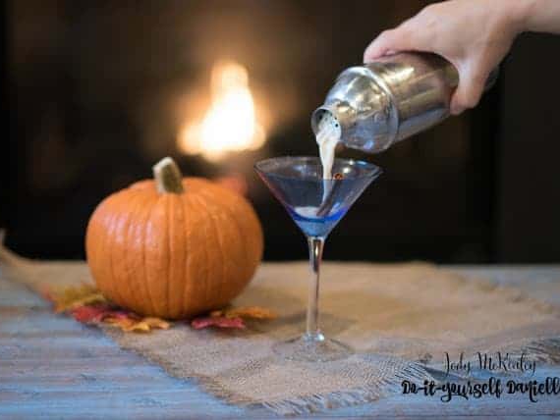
### Which of these two is the bigger thing: the martini glass at [315, 225], the glass base at [311, 348]?
In real life, the martini glass.

### which is larger the cocktail shaker at [391, 98] or the glass stem at [314, 288]
I think the cocktail shaker.

### Please tell me the depth of the glass base at [311, 348] as seen from the camera.
Roughly 4.0 ft.

### What is the depth value of the cocktail shaker at [391, 98]?
4.0 ft.

